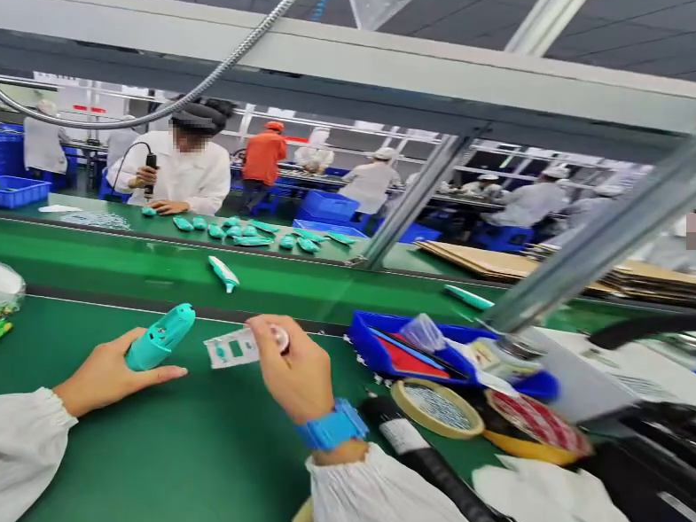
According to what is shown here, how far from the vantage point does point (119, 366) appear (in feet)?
0.713

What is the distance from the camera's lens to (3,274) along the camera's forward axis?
0.209 meters

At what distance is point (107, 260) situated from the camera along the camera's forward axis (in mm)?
858

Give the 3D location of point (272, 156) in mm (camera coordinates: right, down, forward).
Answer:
(-699, -1548, 3153)

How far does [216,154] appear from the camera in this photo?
102.8cm

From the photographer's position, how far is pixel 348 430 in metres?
0.259

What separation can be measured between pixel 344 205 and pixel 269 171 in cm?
98.2

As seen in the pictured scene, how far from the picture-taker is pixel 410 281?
0.996 metres

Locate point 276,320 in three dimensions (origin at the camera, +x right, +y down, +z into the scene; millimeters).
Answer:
(-61, 78, 288)

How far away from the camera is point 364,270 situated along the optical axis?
95.2 centimetres

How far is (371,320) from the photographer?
1.768ft

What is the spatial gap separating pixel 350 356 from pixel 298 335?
0.840ft

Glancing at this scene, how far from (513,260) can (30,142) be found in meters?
3.857

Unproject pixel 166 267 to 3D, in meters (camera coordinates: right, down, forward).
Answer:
(-0.642, 0.050, 0.970)

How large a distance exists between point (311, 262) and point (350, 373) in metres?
0.492

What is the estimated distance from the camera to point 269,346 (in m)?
0.275
